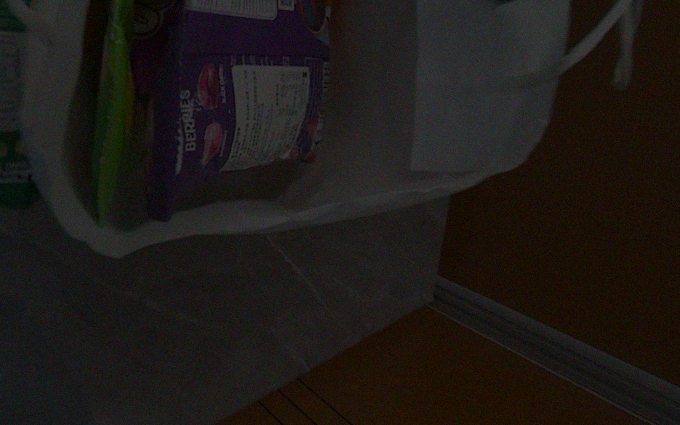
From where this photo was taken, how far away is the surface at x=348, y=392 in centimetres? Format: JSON {"result_cm": 70.0}
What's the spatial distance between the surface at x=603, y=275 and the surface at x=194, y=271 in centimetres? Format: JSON {"result_cm": 58.3}
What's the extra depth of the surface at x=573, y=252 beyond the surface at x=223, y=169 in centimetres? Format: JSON {"result_cm": 60.5}
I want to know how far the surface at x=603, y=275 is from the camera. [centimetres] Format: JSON {"result_cm": 77.6}
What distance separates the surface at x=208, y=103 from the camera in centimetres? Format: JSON {"result_cm": 16.9}
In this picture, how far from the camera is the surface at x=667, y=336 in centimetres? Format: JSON {"result_cm": 74.5}
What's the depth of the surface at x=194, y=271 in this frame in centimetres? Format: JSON {"result_cm": 48.6}
